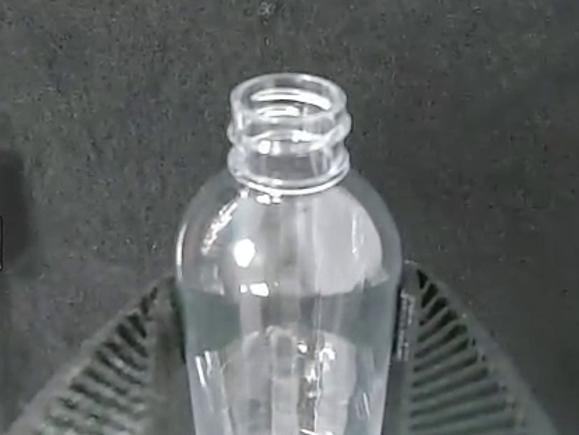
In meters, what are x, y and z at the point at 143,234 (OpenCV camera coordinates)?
(-0.048, 0.005, 0.208)

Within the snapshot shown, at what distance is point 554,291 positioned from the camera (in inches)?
7.76

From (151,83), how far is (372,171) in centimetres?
7.9

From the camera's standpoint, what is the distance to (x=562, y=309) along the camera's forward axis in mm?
197

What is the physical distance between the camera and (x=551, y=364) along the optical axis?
19.6 centimetres

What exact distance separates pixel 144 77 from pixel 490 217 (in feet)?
0.400

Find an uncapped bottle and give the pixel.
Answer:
[287,290]

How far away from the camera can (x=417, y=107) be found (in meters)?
0.204

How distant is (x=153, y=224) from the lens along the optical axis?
20.8 centimetres

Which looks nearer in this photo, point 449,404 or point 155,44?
point 449,404

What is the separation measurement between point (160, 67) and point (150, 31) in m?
0.013

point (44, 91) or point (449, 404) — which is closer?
point (449, 404)

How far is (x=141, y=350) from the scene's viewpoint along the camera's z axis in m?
0.112

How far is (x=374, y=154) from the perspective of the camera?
204 mm

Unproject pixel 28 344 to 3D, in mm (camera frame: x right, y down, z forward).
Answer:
(-84, 41, 208)

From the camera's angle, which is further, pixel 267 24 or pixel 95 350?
pixel 267 24

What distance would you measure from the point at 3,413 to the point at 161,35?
13.3 centimetres

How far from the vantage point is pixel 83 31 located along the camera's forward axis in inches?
8.48
